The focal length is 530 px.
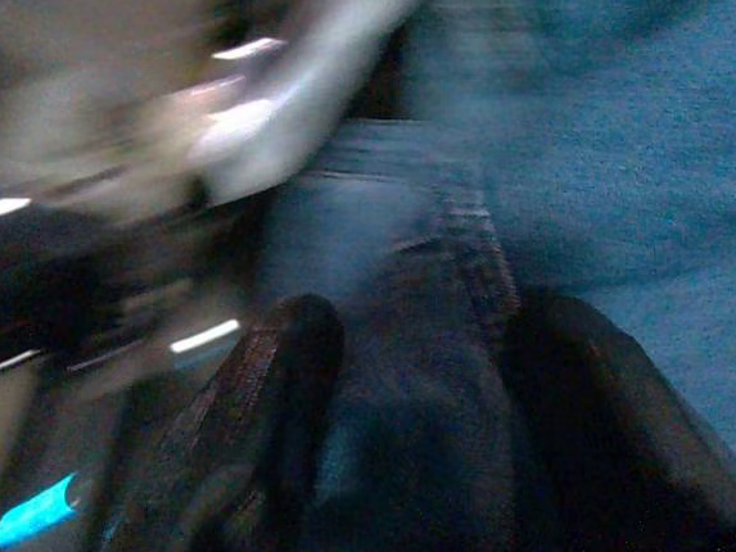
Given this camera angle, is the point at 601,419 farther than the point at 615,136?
No

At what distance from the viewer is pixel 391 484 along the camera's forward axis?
91 millimetres

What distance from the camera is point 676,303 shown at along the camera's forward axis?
98 mm

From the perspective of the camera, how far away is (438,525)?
0.087 m

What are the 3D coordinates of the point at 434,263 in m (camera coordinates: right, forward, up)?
(0.015, 0.117, 0.003)

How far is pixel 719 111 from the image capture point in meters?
0.091

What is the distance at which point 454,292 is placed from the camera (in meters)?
0.110

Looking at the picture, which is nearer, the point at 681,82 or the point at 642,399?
the point at 642,399

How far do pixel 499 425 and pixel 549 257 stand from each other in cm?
3.5

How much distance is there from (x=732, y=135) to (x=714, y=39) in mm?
18

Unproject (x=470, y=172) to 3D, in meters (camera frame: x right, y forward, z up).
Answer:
(0.024, 0.123, 0.024)

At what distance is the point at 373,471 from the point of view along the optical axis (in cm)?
9.0

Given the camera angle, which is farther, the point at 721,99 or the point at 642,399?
the point at 721,99

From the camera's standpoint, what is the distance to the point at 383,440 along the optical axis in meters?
0.092

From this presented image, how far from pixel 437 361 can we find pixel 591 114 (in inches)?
2.32

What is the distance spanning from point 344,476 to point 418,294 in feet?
0.144

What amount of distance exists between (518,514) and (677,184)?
66mm

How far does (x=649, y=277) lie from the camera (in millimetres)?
100

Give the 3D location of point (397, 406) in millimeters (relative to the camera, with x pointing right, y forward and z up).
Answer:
(5, 96, -24)

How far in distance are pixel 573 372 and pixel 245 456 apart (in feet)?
0.154

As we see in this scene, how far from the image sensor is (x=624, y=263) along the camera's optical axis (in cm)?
10.0
